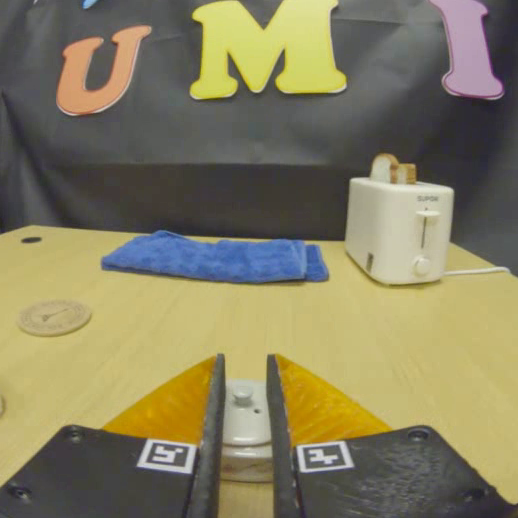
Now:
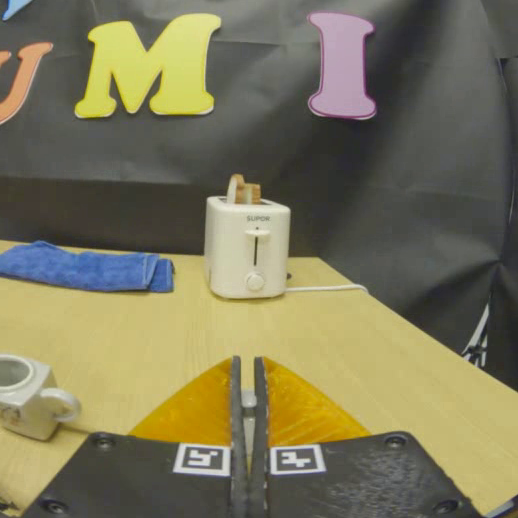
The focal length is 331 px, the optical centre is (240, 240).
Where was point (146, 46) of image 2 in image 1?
[262, 24]
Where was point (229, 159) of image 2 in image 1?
[367, 139]
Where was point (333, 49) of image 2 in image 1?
[456, 29]
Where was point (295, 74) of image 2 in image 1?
[424, 53]
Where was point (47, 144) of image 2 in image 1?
[162, 128]
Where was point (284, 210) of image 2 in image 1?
[447, 190]
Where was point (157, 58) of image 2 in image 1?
[277, 36]
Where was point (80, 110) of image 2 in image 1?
[196, 91]
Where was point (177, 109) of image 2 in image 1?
[308, 87]
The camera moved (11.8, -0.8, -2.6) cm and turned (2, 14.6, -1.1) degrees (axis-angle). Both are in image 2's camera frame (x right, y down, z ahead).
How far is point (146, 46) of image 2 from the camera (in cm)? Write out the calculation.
Same point in image 1: (262, 24)
Lens distortion: too large to triangulate
Estimated depth: about 60.0 cm
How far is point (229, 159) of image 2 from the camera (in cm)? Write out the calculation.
Same point in image 1: (367, 139)
Lens distortion: too large to triangulate
Estimated depth: about 66.2 cm
